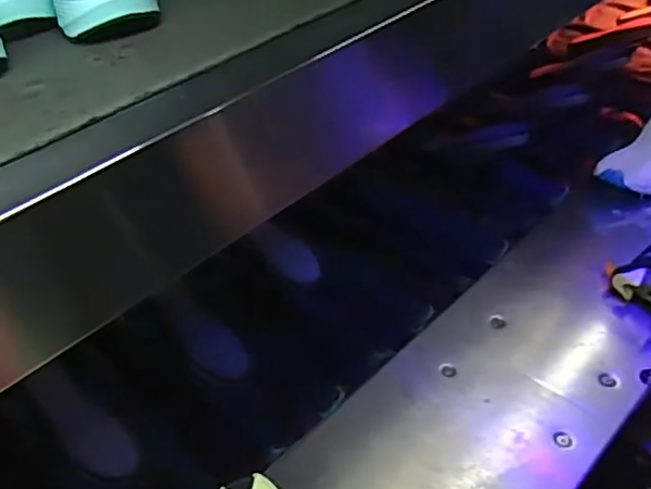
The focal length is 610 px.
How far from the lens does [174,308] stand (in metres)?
0.787

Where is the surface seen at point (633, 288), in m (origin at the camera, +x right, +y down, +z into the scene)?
(0.389, 0.060, 0.819)

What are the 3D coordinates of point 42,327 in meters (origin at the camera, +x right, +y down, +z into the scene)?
(-0.312, 0.092, 0.642)

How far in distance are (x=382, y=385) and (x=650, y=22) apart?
3.759 feet

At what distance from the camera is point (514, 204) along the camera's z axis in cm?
110.8

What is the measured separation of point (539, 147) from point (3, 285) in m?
1.013

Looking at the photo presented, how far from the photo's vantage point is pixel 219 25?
463 millimetres

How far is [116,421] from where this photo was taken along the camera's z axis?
71.4cm

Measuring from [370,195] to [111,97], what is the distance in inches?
32.28

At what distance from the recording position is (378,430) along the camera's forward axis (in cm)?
67.7

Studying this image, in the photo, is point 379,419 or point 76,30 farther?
point 379,419

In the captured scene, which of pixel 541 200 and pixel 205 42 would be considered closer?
pixel 205 42

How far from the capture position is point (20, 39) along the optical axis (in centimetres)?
44.7

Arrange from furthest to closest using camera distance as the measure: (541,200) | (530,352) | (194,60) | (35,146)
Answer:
(541,200)
(530,352)
(194,60)
(35,146)

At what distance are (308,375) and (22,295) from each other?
35.2cm

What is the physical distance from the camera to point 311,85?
0.895m

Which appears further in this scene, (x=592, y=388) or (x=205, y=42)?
(x=592, y=388)

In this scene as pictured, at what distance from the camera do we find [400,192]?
1.171 metres

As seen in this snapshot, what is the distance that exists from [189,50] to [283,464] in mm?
431

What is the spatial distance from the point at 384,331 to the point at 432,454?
0.687 ft

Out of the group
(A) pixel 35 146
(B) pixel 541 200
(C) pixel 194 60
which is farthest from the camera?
(B) pixel 541 200

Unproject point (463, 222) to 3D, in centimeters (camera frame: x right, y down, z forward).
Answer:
(24.2, -3.5, 112.6)

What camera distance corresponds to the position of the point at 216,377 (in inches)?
30.28
